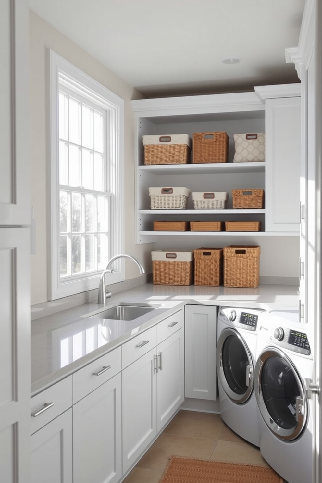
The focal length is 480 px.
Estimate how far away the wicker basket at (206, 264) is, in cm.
412.5
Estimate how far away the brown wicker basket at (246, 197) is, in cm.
390.4
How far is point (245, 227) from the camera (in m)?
3.959
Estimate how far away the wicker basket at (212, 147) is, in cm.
397.3
